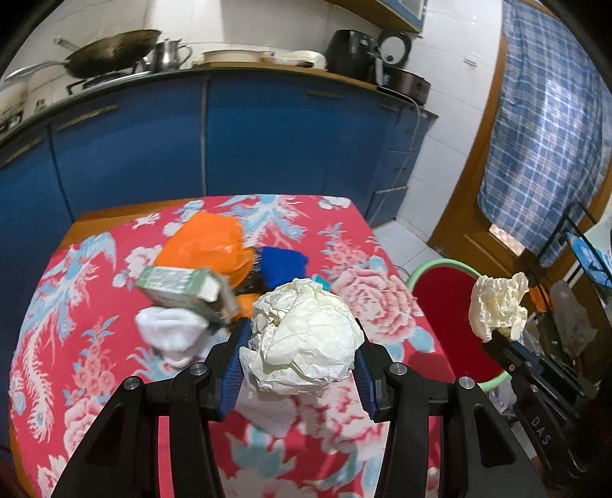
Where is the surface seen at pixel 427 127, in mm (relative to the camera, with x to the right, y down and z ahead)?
(730, -780, 1064)

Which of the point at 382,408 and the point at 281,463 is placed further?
the point at 281,463

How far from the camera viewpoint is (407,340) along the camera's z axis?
24.1 centimetres

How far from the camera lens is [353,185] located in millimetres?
1004

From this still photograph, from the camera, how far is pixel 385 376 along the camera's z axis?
0.072 m

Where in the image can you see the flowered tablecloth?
[76,344]

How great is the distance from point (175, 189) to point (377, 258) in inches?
20.30

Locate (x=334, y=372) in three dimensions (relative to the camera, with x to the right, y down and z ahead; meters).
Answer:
(0.013, 0.042, 0.083)

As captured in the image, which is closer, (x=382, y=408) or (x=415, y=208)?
(x=382, y=408)

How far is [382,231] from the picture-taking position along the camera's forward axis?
4.648ft

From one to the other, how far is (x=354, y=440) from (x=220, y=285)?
0.174 m

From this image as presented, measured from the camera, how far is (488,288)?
118 millimetres

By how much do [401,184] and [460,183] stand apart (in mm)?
375

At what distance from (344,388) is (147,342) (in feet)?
0.604

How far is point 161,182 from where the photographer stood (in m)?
0.495

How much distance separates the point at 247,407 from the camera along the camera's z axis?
17.2cm

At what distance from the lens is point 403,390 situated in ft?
0.205

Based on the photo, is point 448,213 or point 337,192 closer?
point 337,192
